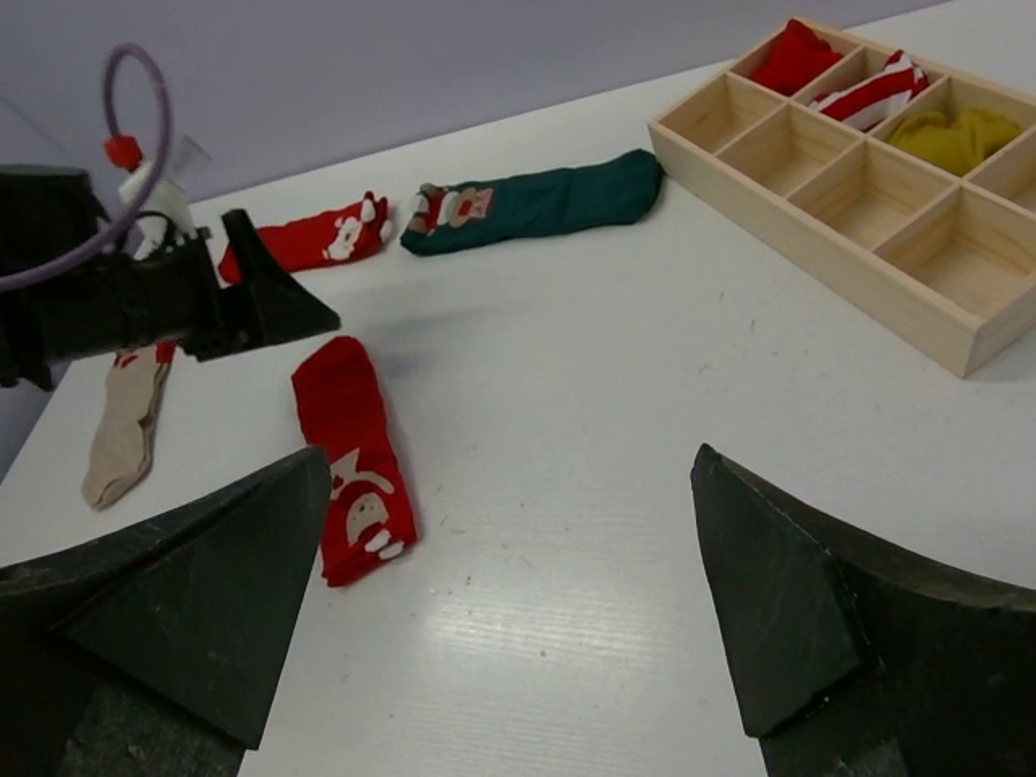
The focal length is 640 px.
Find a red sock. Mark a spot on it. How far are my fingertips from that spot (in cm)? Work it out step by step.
Where the fingertips would meet: at (507, 464), depth ≈ 14.9 cm
Red sock: at (800, 55), depth ≈ 51.9 cm
Ahead = object depth - fingertip depth = 51.9 - 14.9 = 37.0 cm
Right of the fingertips ≈ 22.8 cm
Down from the fingertips ≈ -29.0 cm
Total distance = √(ahead² + right² + down²) = √(37.0² + 22.8² + (-29.0)²) = 52.2 cm
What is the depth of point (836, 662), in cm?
7.8
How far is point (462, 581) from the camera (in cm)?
44.4
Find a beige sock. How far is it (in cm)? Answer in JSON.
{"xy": [120, 452], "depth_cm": 65.2}
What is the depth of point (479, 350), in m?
0.550
